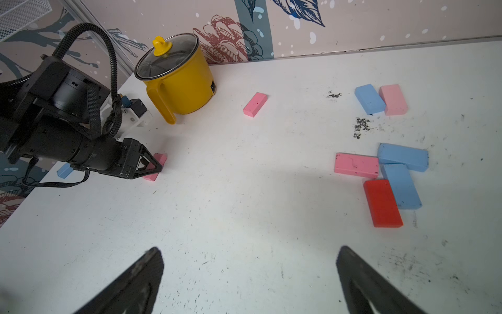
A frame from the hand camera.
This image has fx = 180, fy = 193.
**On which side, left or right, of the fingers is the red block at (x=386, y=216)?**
Right.

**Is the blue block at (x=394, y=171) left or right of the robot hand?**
Right.

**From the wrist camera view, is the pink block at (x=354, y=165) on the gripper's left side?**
No.

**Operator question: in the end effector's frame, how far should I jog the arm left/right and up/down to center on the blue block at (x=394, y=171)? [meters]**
Right: 0.214 meters / down: 0.049 meters.

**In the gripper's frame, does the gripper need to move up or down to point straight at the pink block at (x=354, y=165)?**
Down.

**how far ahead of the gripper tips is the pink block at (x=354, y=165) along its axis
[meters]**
0.185 meters.

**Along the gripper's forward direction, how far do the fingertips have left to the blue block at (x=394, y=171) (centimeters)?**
16.3 centimeters.

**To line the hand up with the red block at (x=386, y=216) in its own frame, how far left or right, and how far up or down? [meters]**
Right: 0.183 meters / down: 0.087 meters.

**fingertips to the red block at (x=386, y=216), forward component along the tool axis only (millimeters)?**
117 millimeters.

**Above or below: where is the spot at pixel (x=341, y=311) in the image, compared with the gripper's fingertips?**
Below.

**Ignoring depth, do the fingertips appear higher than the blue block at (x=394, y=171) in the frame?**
No.

